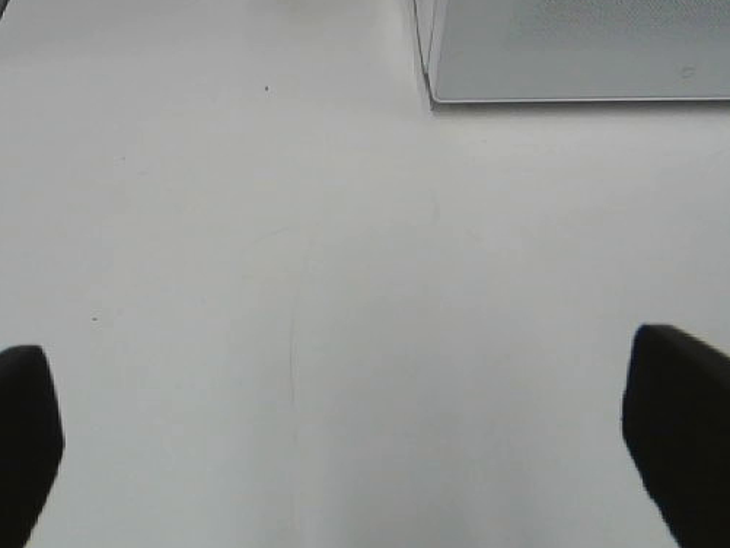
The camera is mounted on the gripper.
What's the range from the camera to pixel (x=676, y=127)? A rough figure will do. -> 54 centimeters
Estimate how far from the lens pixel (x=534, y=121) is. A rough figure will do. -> 54 centimeters
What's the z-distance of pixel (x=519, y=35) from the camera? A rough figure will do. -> 49 centimeters
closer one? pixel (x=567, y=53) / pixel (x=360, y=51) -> Pixel (x=567, y=53)
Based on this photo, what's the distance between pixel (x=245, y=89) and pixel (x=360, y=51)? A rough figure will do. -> 10 centimeters
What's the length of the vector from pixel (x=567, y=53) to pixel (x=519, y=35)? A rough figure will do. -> 4 centimeters
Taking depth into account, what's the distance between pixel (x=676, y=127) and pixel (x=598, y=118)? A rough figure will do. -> 6 centimeters
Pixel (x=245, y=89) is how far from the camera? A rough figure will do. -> 56 centimeters
